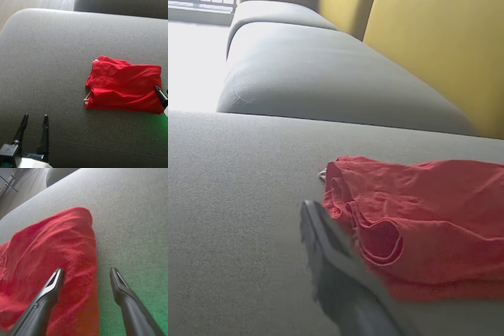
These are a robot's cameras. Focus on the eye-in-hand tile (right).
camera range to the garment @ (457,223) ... 0.324 metres
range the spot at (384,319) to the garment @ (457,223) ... 0.269 metres
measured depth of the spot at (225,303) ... 0.230 metres
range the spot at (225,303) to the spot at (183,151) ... 0.213 metres
